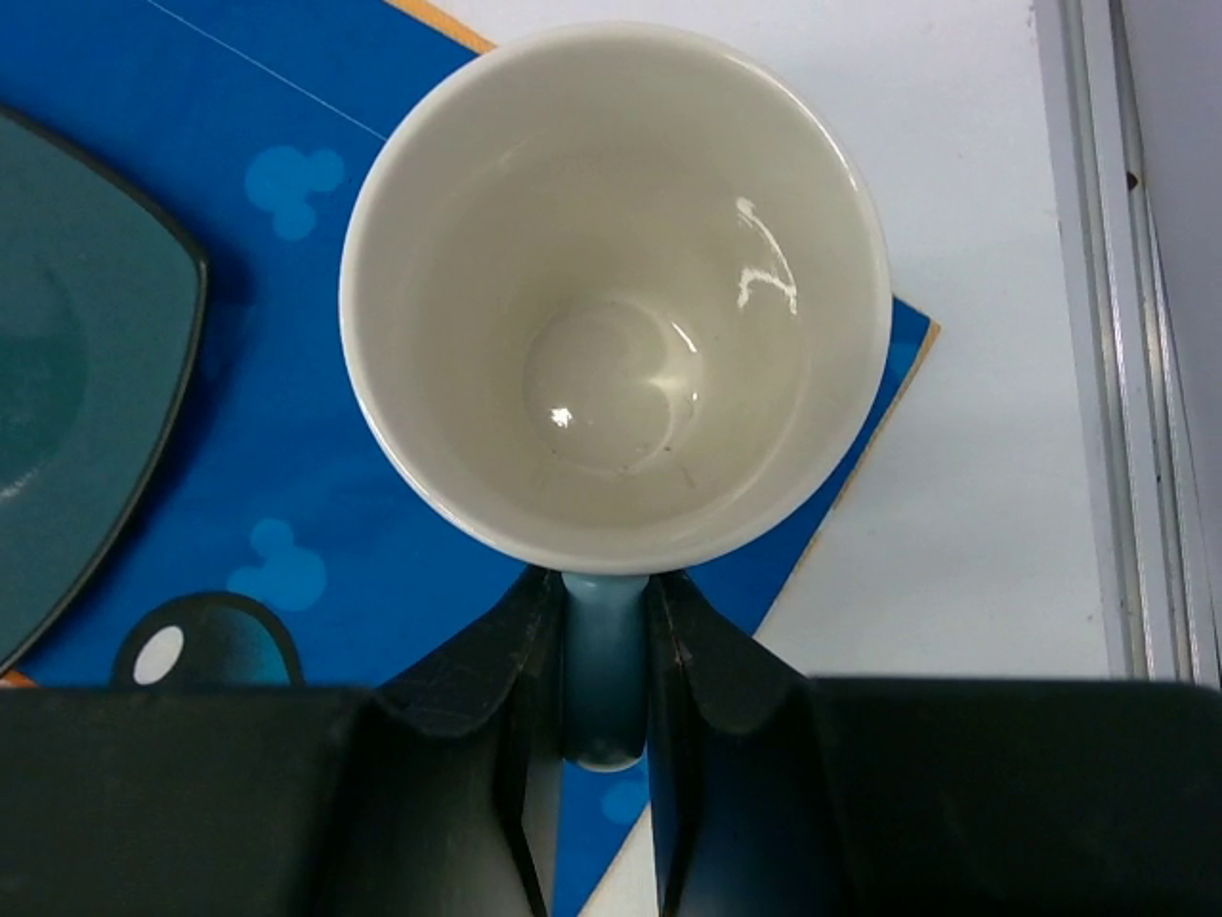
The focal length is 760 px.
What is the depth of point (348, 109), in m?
0.266
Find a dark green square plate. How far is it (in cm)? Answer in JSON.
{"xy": [104, 277], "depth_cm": 25.1}
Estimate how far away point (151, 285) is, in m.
0.250
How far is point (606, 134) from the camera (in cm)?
12.2
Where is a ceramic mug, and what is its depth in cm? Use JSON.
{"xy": [617, 287], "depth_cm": 15.7}
